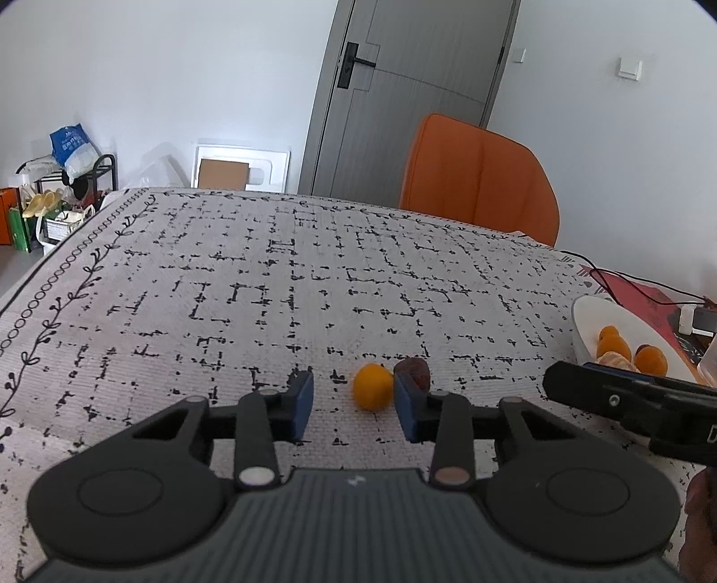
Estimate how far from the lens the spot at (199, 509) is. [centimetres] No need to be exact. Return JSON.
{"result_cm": 5}
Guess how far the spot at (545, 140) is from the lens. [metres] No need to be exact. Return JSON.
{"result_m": 1.09}
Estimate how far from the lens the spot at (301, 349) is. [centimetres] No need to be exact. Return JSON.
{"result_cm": 19}
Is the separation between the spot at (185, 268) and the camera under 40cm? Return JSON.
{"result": true}
